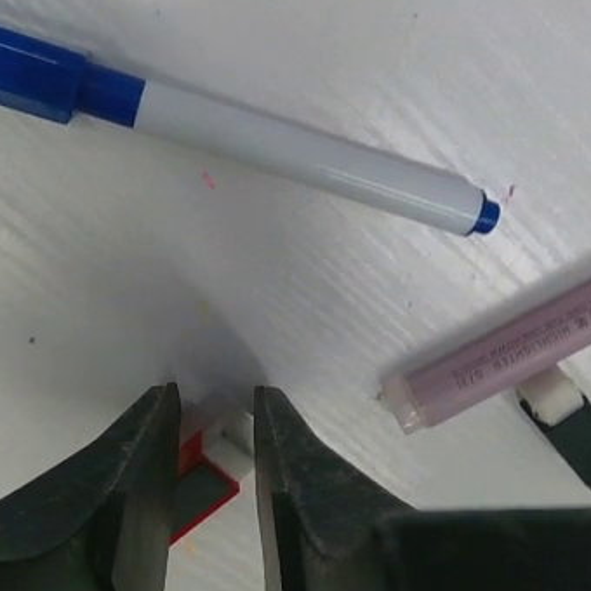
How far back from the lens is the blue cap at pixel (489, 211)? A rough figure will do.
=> 0.13 m.
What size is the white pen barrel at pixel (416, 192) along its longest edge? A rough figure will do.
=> 0.07 m.
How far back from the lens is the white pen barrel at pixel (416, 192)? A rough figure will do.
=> 0.13 m.
